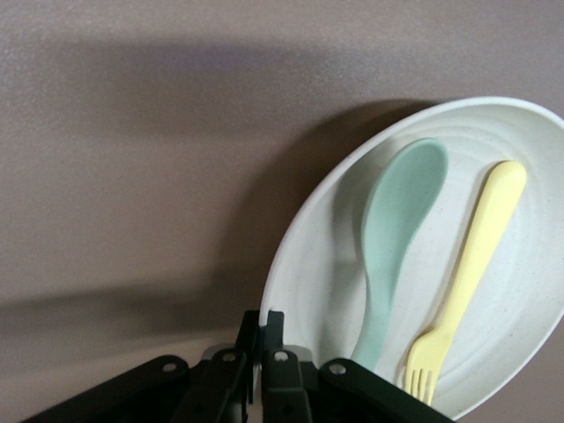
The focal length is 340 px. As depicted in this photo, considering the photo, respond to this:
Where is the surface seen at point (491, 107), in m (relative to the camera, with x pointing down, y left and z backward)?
(-0.045, -0.086, -0.141)

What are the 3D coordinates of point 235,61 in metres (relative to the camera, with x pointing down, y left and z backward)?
(-0.058, 0.018, -0.128)

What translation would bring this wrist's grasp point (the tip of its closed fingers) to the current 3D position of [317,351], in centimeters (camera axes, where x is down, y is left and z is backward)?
(0.6, -2.7, -0.6)

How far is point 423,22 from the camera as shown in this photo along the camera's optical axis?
0.480ft

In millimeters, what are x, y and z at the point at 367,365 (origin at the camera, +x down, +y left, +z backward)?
(76, -41, -171)

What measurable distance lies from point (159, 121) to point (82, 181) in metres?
0.036

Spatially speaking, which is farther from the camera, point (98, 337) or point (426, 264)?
point (426, 264)

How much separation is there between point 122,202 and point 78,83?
0.044m

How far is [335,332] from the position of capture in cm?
17.2

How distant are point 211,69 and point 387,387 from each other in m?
0.124

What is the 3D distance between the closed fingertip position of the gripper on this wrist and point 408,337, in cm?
8.5

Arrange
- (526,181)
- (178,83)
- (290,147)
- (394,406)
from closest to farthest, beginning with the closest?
(394,406) → (178,83) → (290,147) → (526,181)

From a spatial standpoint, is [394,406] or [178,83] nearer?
[394,406]

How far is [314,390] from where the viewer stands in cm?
10.9

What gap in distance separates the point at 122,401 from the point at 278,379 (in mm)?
45

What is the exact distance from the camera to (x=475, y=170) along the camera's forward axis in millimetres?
165

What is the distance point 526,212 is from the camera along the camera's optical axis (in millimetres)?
184

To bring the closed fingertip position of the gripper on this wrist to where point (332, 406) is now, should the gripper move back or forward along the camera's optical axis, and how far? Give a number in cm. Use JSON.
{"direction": "back", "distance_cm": 5.7}

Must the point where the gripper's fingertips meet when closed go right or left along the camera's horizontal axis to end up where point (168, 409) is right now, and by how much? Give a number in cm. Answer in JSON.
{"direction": "left", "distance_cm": 2.7}

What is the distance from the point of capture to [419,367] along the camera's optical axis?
0.644 ft

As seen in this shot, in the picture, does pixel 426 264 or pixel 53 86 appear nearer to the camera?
pixel 53 86

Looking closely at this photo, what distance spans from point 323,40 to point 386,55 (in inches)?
1.18

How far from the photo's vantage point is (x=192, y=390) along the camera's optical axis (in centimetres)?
9.5

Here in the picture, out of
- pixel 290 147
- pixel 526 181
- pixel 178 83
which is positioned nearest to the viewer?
pixel 178 83

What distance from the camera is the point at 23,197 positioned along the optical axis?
0.121m

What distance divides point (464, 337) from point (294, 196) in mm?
142

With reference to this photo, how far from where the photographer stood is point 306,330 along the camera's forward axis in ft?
0.537
